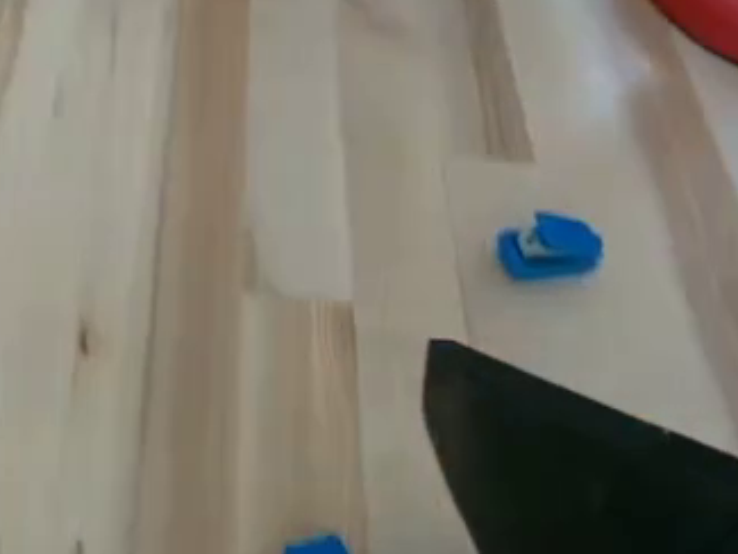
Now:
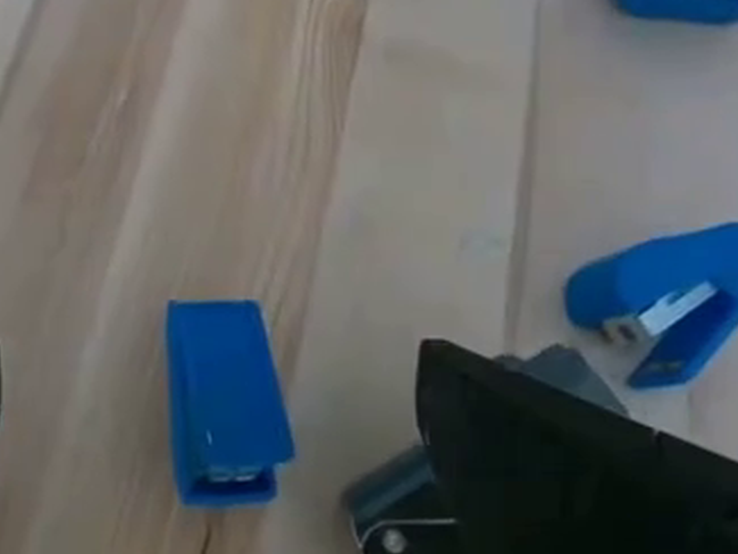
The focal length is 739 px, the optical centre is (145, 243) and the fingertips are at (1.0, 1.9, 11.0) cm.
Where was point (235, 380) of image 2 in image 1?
out of view
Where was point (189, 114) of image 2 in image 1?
[261, 413]
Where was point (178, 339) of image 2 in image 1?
out of view
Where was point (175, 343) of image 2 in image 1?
out of view
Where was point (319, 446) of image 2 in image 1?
out of view
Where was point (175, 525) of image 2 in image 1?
out of view
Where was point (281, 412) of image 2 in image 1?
out of view
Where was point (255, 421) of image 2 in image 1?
out of view
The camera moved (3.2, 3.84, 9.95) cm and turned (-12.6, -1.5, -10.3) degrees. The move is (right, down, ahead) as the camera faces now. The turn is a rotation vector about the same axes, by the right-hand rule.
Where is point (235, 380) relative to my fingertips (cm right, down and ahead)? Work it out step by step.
Match in image 1: out of view, so can't triangulate
Depth by eye ≈ 13.0 cm
Right of the camera = (x − centre x) × depth ÷ focal length = (235 − 145) × 13.0 ÷ 739 = 1.6 cm
Down from the camera = (y − centre y) × depth ÷ focal length = (380 − 243) × 13.0 ÷ 739 = 2.4 cm
Offset = (right, down, depth) − fingertips = (1.6, 2.4, 13.0) − (1.0, 1.9, 11.0) = (0.6, 0.5, 2.0) cm
Between the fingers? no
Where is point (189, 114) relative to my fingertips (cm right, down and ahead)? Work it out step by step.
Match in image 1: (261, 413)
Lens distortion: small
Corrected for the turn = (261, 413) rotated by (12.6, 1.5, 10.3) degrees = (260, 268)
Shift in y = 268 − 114 = 154 px
Pixels from centre = 268 − 243 = 25 px
Depth = (focal length × move down − pixels from centre × move ahead) ÷ shift = (739 × 3.84 − 25 × 9.95) ÷ 154 = (2837.76 − 248.75) ÷ 154 = 2589.01 ÷ 154 = 16.8 cm
Right of the camera = (x − centre x) × depth ÷ focal length = (189 − 145) × 16.8 ÷ 739 = 1.0 cm
Down from the camera = (y − centre y) × depth ÷ focal length = (114 − 243) × 16.8 ÷ 739 = -2.9 cm
Offset = (right, down, depth) − fingertips = (1.0, -2.9, 16.8) − (1.0, 1.9, 11.0) = (0.0, -4.8, 5.8) cm
Between the fingers? no
